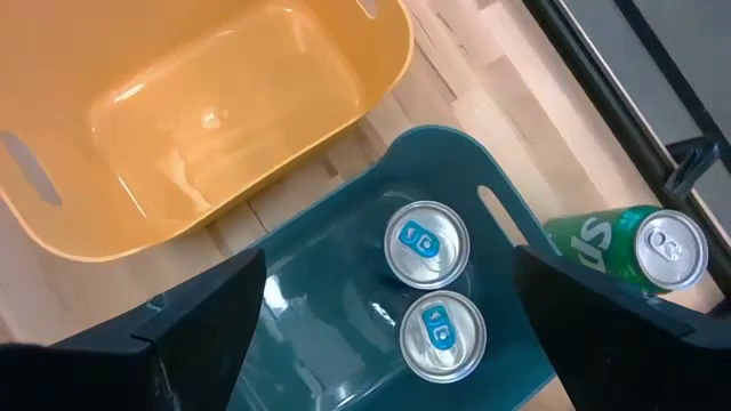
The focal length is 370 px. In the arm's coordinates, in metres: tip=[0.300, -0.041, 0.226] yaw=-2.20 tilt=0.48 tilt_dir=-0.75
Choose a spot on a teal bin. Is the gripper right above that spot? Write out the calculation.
Teal bin: pixel (342, 228)
Spot straight below the gripper: (358, 253)
Gap right in the picture ≈ -0.015 m
Gap up in the picture ≈ 0.022 m
Picture right, in the arm's axes = (cos(yaw), sin(yaw)) = (cos(-2.20), sin(-2.20)) = (-0.589, -0.808)
Picture up, in the arm's axes = (-sin(yaw), cos(yaw)) = (0.808, -0.589)
Move = gap right × picture right + gap up × picture up = -0.015 × (-0.589, -0.808) + 0.022 × (0.808, -0.589) = (0.027, -0.001) m
New position = tip + move = (0.300, -0.041) + (0.027, -0.001) = (0.327, -0.042) m
Length of the move = √(0.027² + (-0.001)²) = 0.027 m
Lined up (within 0.02 m)? 0.027 ≥ 0.02, so no
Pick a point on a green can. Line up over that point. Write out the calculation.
Green can: pixel (640, 247)
Spot straight below the gripper: (358, 253)
Gap right in the picture ≈ 0.185 m
Gap up in the picture ≈ 0.005 m
Picture right, in the arm's axes = (cos(yaw), sin(yaw)) = (cos(-2.20), sin(-2.20)) = (-0.589, -0.808)
Picture up, in the arm's axes = (-sin(yaw), cos(yaw)) = (0.808, -0.589)
Move = gap right × picture right + gap up × picture up = 0.185 × (-0.589, -0.808) + 0.005 × (0.808, -0.589) = (-0.105, -0.152) m
New position = tip + move = (0.300, -0.041) + (-0.105, -0.152) = (0.195, -0.193) m
Length of the move = √((-0.105)² + (-0.152)²) = 0.185 m
Lined up before the move (within 0.02 m)? 0.185 ≥ 0.02, so no
